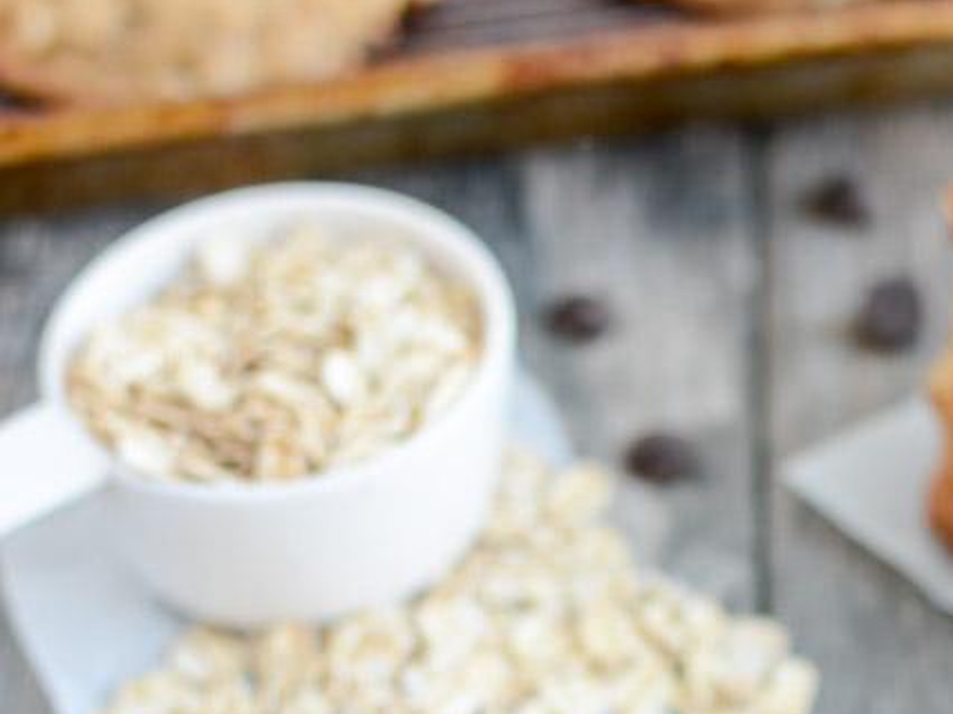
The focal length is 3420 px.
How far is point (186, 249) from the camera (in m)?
0.536
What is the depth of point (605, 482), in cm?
56.2
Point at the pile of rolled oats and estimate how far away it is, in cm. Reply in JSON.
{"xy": [475, 703], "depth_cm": 52.4}
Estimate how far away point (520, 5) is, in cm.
63.2
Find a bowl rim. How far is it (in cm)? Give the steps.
Position in the image: (287, 204)
Edges: (36, 374), (506, 278)
Apparent size = √((506 − 36)² + (374 − 278)²) = 480 px
Real size ≈ 7.5 cm
Depth = focal length × real size / apparent size = 3420 × 7.5 / 480 = 53.4 cm
